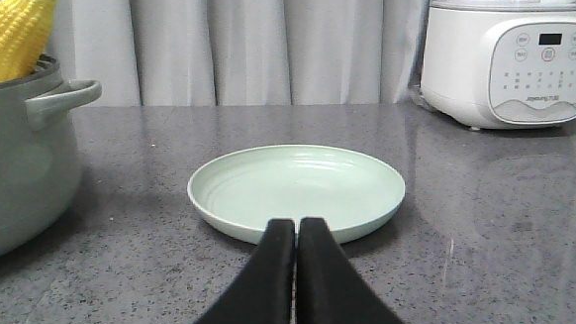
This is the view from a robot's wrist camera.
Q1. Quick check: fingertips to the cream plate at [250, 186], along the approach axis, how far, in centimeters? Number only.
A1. 32

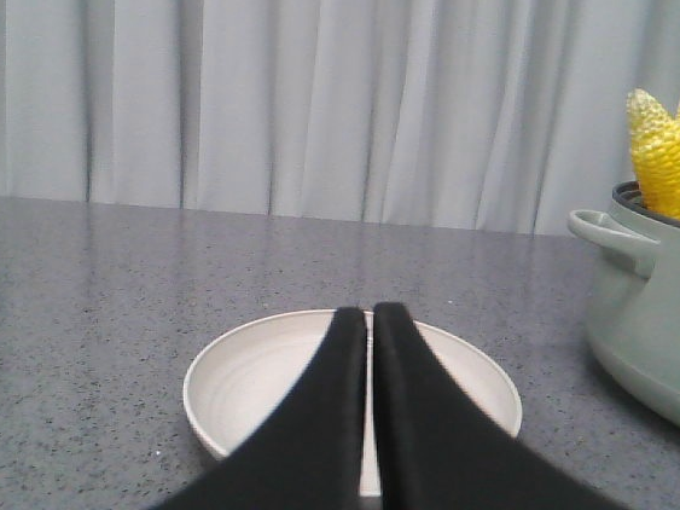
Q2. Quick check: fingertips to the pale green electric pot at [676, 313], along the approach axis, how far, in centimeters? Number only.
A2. 20

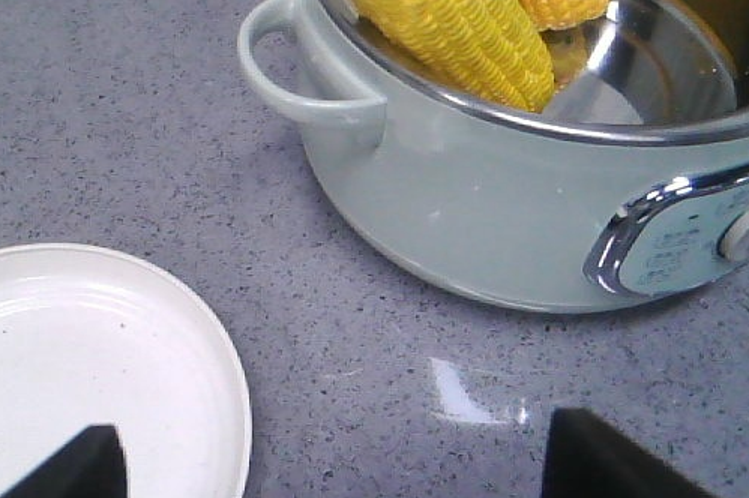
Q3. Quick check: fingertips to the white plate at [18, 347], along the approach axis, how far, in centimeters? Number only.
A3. 21

